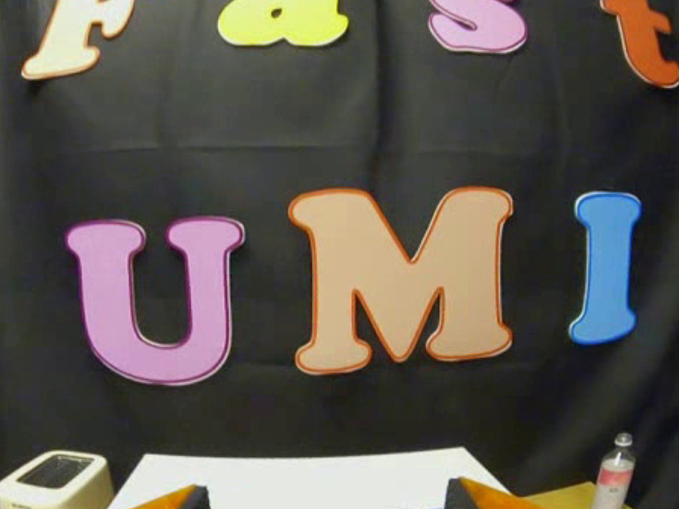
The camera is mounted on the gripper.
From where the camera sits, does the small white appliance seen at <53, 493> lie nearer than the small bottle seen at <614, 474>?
yep
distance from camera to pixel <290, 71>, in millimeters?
749
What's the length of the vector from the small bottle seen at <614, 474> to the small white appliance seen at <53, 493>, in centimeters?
81.6
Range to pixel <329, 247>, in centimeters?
71.3
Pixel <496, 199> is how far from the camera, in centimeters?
72.0
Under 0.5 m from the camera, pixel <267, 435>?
nope
